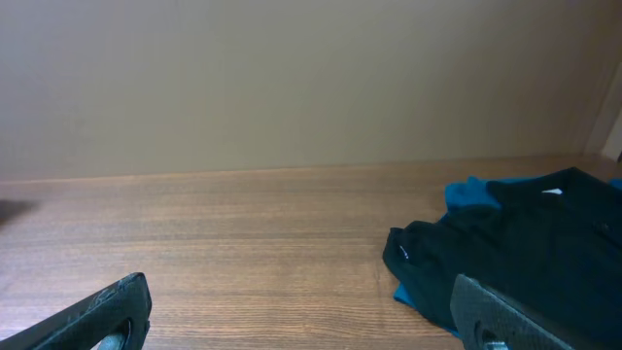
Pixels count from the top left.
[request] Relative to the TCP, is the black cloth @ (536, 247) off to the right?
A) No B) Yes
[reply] B
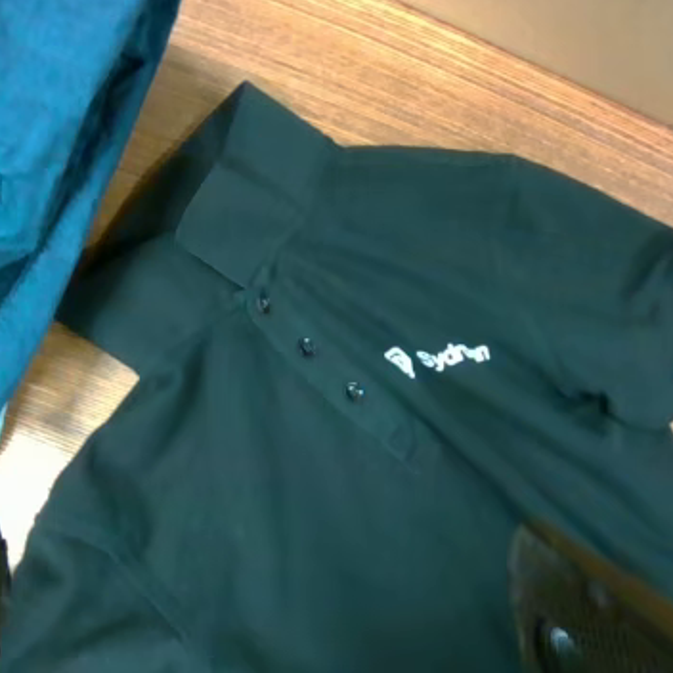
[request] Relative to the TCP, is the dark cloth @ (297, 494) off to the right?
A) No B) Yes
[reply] B
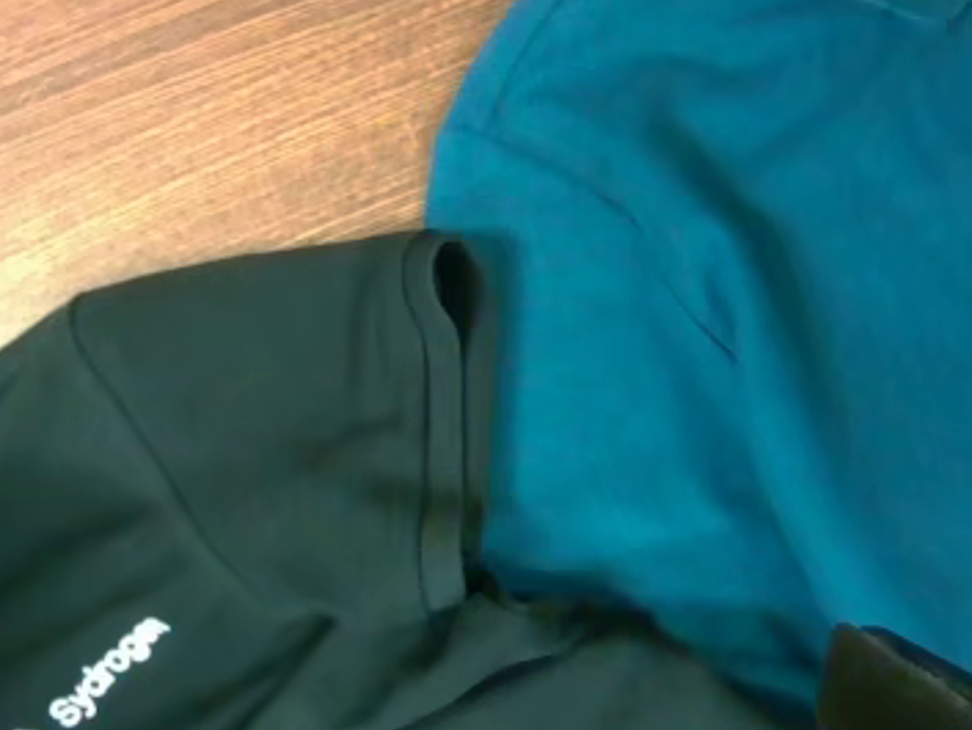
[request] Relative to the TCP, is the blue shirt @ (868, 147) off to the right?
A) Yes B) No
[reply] A
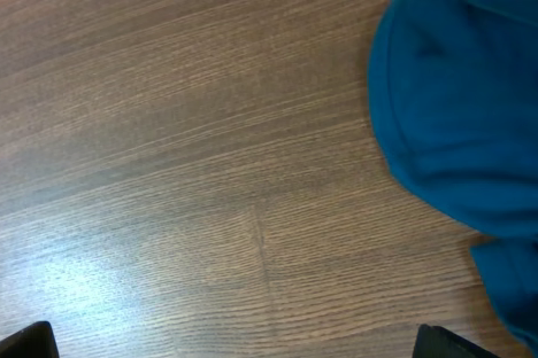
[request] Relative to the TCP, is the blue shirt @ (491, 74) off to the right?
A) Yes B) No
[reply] A
